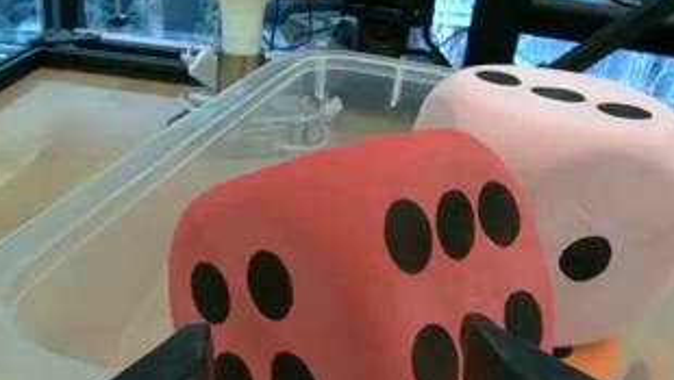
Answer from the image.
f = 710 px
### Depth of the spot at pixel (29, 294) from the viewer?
168mm

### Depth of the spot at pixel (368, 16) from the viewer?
733mm

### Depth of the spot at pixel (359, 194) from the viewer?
158mm

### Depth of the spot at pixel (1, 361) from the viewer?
143mm

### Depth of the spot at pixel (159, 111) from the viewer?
729mm

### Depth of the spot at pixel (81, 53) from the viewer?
891mm

